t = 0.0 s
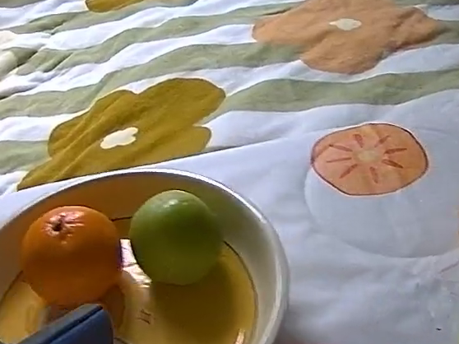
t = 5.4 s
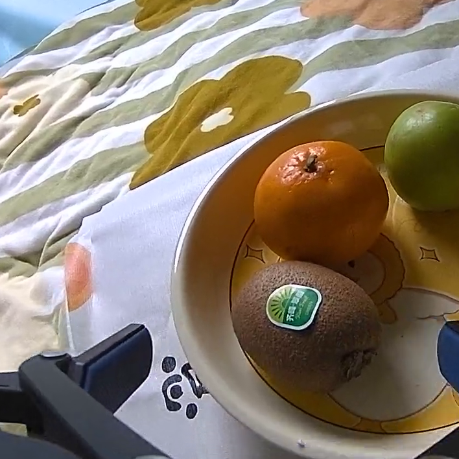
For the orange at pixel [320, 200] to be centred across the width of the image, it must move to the left.
